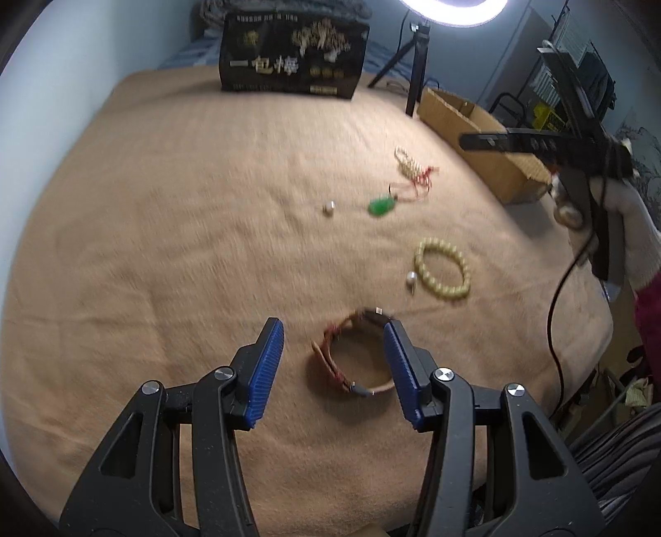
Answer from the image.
What's the camera's distance to the surface at x=361, y=365?
~163 millimetres
Let me know the depth of the surface at x=390, y=272.
~208 millimetres
Let me know the depth of the surface at x=241, y=94.
~330 millimetres
